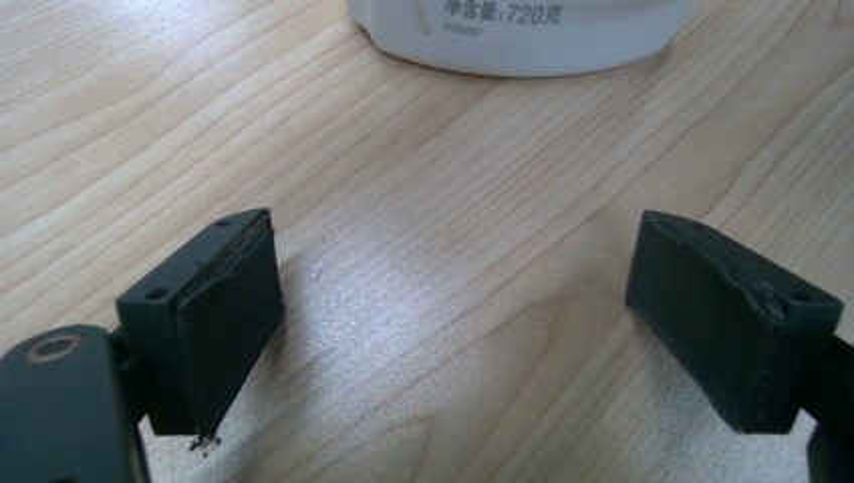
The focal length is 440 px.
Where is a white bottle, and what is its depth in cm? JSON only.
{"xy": [494, 37], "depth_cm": 11.9}
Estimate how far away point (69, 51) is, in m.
0.133
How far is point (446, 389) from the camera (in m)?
0.095
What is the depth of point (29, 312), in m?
0.099
